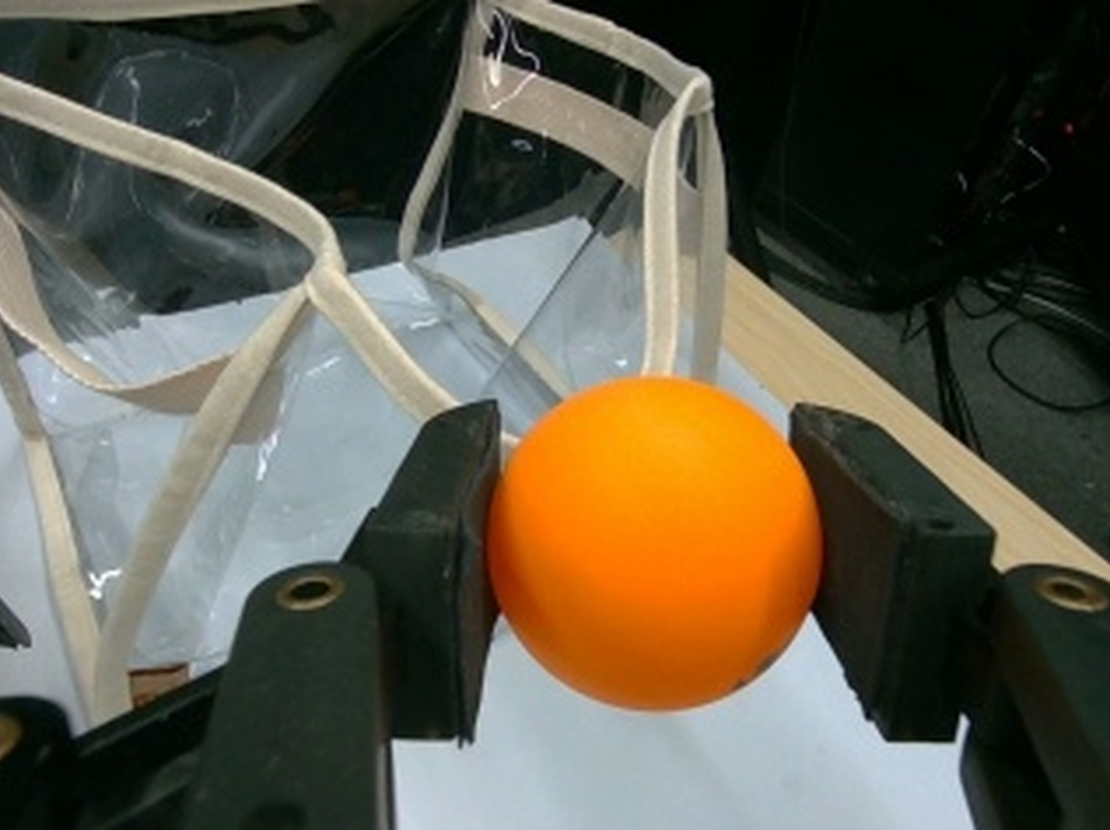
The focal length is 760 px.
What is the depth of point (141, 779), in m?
0.063
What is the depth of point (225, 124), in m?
0.315
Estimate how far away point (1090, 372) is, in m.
1.537
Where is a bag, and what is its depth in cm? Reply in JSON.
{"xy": [299, 222], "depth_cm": 20.7}
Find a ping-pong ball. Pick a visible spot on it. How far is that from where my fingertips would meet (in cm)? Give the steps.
Where the fingertips would meet: pixel (643, 464), depth ≈ 11.2 cm
Ping-pong ball: pixel (653, 523), depth ≈ 8.1 cm
Ahead = object depth − fingertip depth = 8.1 − 11.2 = -3.1 cm
Right of the fingertips ≈ -0.1 cm
Down from the fingertips ≈ 0.5 cm
Distance = √(ahead² + right² + down²) = √((-3.1)² + (-0.1)² + 0.5²) = 3.1 cm
